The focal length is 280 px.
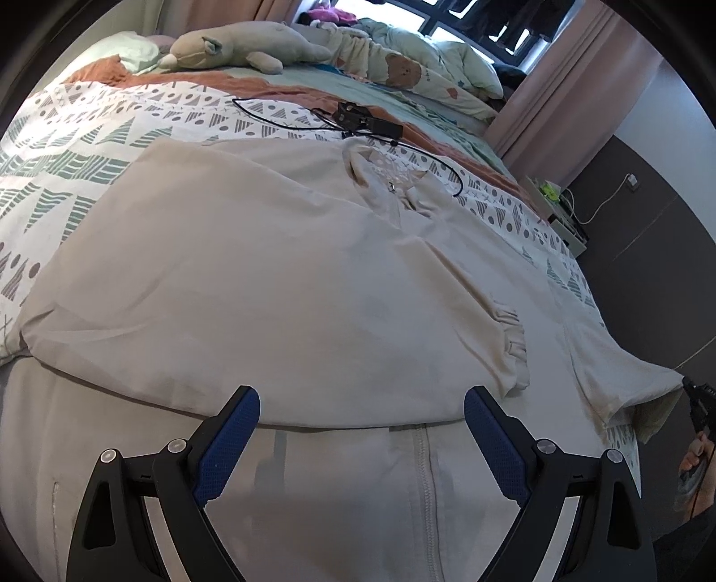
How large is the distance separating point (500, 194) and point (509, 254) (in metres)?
0.217

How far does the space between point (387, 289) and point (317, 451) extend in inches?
5.96

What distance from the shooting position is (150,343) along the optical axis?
137mm

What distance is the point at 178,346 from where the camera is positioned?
0.145 metres

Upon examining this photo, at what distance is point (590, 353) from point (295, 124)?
27.11 inches

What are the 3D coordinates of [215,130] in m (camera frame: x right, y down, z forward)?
(-0.216, -0.250, 0.328)

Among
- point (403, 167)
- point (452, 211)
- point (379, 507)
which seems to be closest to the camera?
point (379, 507)

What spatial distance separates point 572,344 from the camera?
0.364 meters

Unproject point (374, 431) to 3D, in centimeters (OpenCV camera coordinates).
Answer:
(1.1, 9.2, 16.5)

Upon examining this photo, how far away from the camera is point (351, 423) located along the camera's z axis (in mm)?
162

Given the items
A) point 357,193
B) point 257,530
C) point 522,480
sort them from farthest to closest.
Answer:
point 357,193, point 257,530, point 522,480

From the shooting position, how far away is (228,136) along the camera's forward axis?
0.329 m

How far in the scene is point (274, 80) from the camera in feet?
2.009

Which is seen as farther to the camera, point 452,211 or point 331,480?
point 452,211

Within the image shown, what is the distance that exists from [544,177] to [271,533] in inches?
76.80

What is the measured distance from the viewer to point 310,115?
0.458m

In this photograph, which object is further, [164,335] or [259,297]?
[259,297]

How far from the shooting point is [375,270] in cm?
25.7

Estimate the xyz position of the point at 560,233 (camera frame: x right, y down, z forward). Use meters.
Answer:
(1.094, -0.335, 1.181)

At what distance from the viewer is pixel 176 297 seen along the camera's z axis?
0.163 meters

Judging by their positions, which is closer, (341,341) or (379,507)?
(379,507)

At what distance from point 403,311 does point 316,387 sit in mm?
106

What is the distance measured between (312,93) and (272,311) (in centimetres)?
67.3
